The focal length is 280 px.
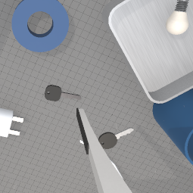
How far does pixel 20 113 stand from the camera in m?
0.39

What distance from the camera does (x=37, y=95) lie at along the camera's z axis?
380 mm

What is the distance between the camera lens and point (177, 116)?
0.37 metres

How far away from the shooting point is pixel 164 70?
0.40 metres

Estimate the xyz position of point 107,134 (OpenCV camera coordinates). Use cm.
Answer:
(1.5, 5.5, 42.8)

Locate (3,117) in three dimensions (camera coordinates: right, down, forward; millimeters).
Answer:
(-124, 30, 359)

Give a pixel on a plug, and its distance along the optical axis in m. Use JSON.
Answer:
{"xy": [3, 122], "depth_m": 0.360}

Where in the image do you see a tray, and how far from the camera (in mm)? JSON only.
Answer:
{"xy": [191, 50], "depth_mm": 397}

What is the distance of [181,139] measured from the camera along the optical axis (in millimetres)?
357

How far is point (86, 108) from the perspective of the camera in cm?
40.6

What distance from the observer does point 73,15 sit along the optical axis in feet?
1.13

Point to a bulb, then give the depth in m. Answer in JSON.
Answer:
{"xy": [178, 18], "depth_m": 0.350}

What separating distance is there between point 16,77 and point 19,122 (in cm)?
7.0

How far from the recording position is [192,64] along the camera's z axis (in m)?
0.41

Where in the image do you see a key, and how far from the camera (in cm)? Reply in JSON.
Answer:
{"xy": [58, 94], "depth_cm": 38.2}
